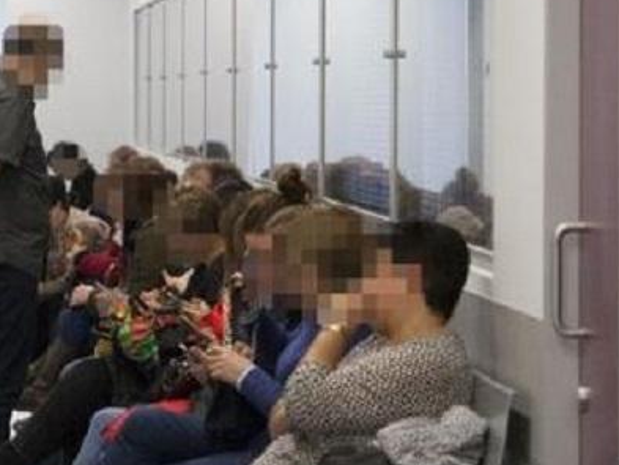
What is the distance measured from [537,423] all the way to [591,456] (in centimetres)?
35

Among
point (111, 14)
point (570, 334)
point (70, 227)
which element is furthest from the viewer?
point (111, 14)

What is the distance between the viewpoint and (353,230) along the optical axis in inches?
232

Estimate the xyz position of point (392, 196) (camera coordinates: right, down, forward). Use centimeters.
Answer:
(23, -10, 798)

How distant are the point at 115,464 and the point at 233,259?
0.76m

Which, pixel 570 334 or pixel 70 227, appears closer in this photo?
pixel 570 334

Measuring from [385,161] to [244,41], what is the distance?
4243 millimetres

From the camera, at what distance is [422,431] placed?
562cm

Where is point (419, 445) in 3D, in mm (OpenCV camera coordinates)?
(218, 421, 5601)

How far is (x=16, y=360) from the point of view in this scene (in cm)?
947

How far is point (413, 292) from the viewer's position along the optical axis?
5.82m

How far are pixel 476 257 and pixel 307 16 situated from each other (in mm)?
3297

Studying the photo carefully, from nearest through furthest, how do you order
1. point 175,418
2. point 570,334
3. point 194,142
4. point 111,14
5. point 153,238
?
point 570,334 < point 175,418 < point 153,238 < point 194,142 < point 111,14

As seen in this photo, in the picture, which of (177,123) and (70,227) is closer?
(70,227)

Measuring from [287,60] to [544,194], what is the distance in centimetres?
488

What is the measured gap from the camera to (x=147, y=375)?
327 inches

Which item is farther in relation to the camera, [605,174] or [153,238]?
[153,238]

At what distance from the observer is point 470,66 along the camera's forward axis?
6927 mm

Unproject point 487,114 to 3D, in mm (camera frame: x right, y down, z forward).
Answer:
(415, -276, 6649)

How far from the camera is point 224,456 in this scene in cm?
692

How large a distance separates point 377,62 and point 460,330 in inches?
63.5

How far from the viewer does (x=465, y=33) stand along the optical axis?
699 cm

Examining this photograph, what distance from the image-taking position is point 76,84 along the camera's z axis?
72.0 feet
